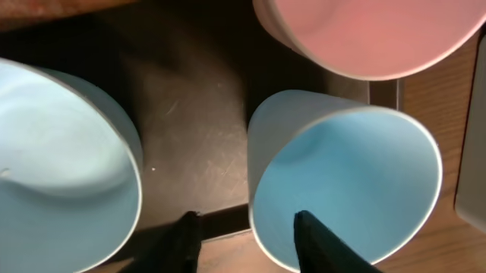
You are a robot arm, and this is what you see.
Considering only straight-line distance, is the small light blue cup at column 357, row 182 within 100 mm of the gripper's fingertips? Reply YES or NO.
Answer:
YES.
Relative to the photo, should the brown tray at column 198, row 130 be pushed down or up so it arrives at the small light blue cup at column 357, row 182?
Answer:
Down.
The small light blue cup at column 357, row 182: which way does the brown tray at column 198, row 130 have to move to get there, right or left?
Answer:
Right.
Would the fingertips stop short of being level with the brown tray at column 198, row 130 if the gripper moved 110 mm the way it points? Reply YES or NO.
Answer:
NO.
